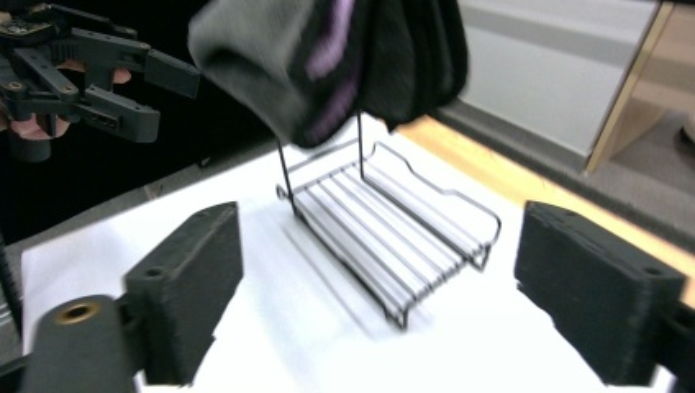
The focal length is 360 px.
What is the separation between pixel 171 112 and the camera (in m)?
1.334

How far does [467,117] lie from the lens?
5.429 ft

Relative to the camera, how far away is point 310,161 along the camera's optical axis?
0.516m

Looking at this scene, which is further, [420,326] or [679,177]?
[679,177]

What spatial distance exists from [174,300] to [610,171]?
1.686 metres

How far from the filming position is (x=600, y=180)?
133.7 cm

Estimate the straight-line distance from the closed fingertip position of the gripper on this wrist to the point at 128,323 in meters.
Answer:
0.070

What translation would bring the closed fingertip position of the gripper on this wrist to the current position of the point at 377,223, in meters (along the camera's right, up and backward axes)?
(0.027, -0.026, -0.306)

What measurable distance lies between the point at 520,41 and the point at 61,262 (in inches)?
59.95

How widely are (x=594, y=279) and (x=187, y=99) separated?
1481 mm

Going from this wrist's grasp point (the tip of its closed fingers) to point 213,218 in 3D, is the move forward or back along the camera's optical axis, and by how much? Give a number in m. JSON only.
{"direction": "back", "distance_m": 0.026}

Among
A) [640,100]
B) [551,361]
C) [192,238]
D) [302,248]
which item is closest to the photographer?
[192,238]

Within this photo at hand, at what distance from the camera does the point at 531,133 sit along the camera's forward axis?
1.465 metres

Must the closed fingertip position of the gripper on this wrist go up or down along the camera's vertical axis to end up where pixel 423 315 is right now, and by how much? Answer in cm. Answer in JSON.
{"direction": "down", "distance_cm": 10.3}

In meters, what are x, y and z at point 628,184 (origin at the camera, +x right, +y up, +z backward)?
(1.045, 0.044, -1.311)

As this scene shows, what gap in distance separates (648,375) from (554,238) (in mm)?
30

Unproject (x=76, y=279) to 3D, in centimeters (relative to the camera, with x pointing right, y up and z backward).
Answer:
(-29.2, -9.0, -38.1)

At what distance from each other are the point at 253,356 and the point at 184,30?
1.174 metres

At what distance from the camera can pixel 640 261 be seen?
6.8 cm

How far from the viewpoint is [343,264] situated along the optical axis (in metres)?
0.375

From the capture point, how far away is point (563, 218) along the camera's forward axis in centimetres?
8.6

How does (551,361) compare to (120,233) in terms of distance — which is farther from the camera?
(120,233)

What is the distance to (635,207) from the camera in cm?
122.7

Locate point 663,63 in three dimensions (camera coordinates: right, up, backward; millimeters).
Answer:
(951, 401, -1065)

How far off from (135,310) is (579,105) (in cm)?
153.8

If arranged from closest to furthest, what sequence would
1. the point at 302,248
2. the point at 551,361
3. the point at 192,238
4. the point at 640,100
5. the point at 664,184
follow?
the point at 192,238
the point at 551,361
the point at 302,248
the point at 640,100
the point at 664,184

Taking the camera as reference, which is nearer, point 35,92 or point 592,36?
point 35,92
